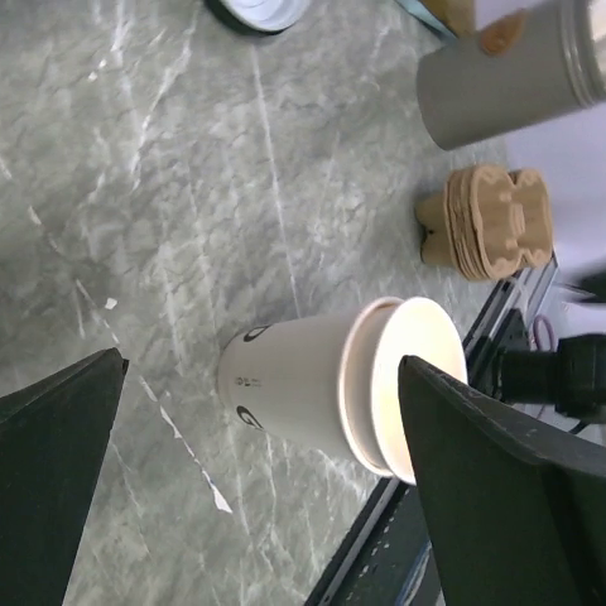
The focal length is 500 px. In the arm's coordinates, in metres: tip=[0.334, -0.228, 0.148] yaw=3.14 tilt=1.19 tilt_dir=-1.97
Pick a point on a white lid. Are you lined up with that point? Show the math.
White lid: pixel (267, 22)
Where the gripper would land if it went straight down: (77, 367)
Offset right in the image ~ 0.097 m
Offset up in the image ~ 0.228 m
Image right, in the arm's axes = (cos(yaw), sin(yaw)) = (cos(3.14), sin(3.14)) = (-1.000, 0.002)
Image up, in the arm's axes = (-sin(yaw), cos(yaw)) = (-0.002, -1.000)
Move = offset right * image right + offset up * image up = 0.097 * (-1.000, 0.002) + 0.228 * (-0.002, -1.000) = (-0.097, -0.228) m
Target = tip + move = (0.334, -0.228) + (-0.097, -0.228) = (0.237, -0.456) m
Distance to move = sqrt((-0.097)**2 + (-0.228)**2) = 0.248 m
Lined up (within 0.02 m)? 0.248 >= 0.02, so no
